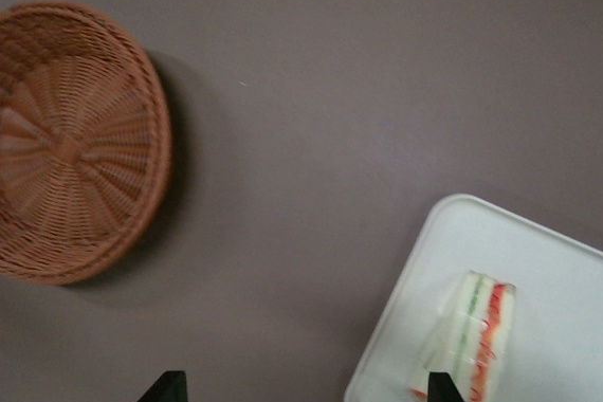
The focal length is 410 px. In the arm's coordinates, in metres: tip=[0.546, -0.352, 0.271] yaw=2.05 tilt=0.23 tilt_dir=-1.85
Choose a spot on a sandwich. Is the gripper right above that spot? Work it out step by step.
Sandwich: at (476, 341)
Going straight down, the gripper lands at: (372, 293)
Gap right in the image ~ 0.097 m
Gap up in the image ~ -0.035 m
Image right, in the arm's axes = (cos(yaw), sin(yaw)) = (cos(2.05), sin(2.05)) = (-0.461, 0.887)
Image up, in the arm's axes = (-sin(yaw), cos(yaw)) = (-0.887, -0.461)
Move = gap right * image right + gap up * image up = 0.097 * (-0.461, 0.887) + (-0.035) * (-0.887, -0.461) = (-0.014, 0.102) m
New position = tip + move = (0.546, -0.352) + (-0.014, 0.102) = (0.532, -0.250) m
Distance to move = sqrt((-0.014)**2 + 0.102**2) = 0.103 m
Lined up (within 0.02 m)? 0.103 >= 0.02, so no
